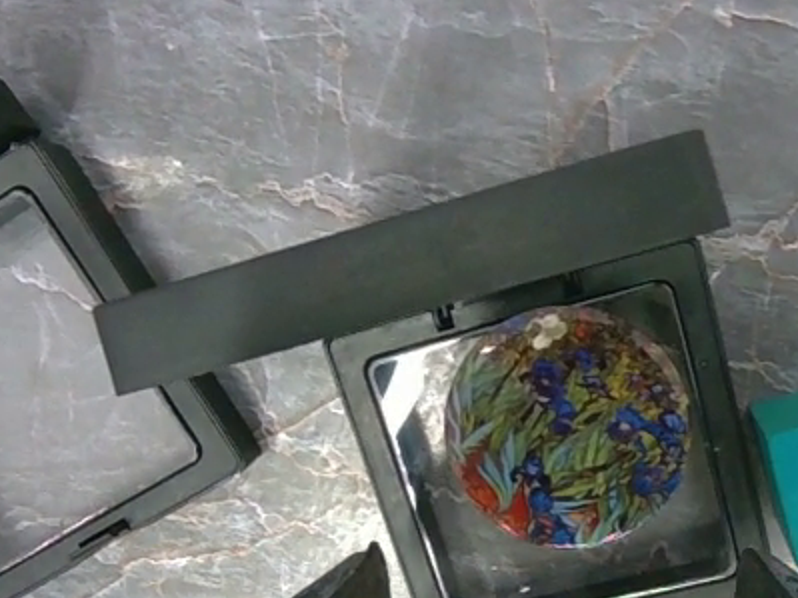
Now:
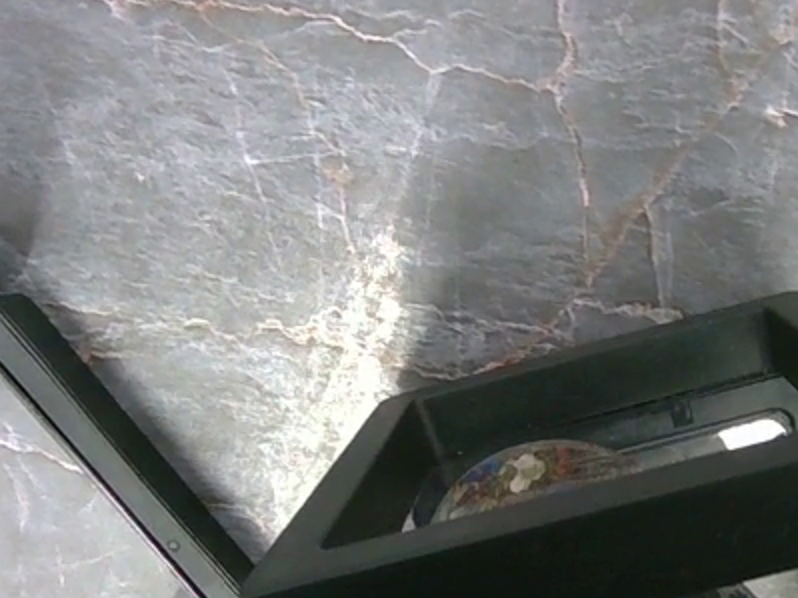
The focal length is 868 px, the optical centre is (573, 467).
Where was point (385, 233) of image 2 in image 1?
[373, 107]
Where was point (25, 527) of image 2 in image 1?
[44, 362]
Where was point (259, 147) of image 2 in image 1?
[271, 24]
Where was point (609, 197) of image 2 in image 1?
[571, 84]
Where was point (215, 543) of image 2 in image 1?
[207, 388]
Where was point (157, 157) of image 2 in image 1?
[185, 29]
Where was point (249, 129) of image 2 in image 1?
[264, 8]
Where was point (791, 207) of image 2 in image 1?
[736, 101]
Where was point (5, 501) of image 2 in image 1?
[29, 335]
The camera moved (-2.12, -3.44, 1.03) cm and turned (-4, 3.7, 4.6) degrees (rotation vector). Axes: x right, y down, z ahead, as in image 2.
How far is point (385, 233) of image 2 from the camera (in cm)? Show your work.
Match in image 1: (373, 107)
Lens distortion: small
Corrected for the turn = (373, 107) rotated by (4, -3.7, -4.6) degrees = (273, 47)
Shift in y = 47 − 233 = -186 px
Pixels from centre = 47 − 467 = -420 px
Depth = (focal length × move down − pixels from centre × move ahead) / shift = (868 × (-3.44) − (-420) × 1.03) / (-186) = (-2985.92 − (-432.6)) / (-186) = -2553.32 / (-186) = 13.7 cm
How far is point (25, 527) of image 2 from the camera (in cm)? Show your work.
Match in image 1: (44, 362)
Lens distortion: small
Corrected for the turn = (44, 362) rotated by (4, -3.7, -4.6) degrees = (-51, 342)
Shift in y = 342 − 527 = -185 px
Pixels from centre = 342 − 467 = -125 px
Depth = (focal length × move down − pixels from centre × move ahead) / shift = (868 × (-3.44) − (-125) × 1.03) / (-185) = (-2985.92 − (-128.75)) / (-185) = -2857.17 / (-185) = 15.4 cm
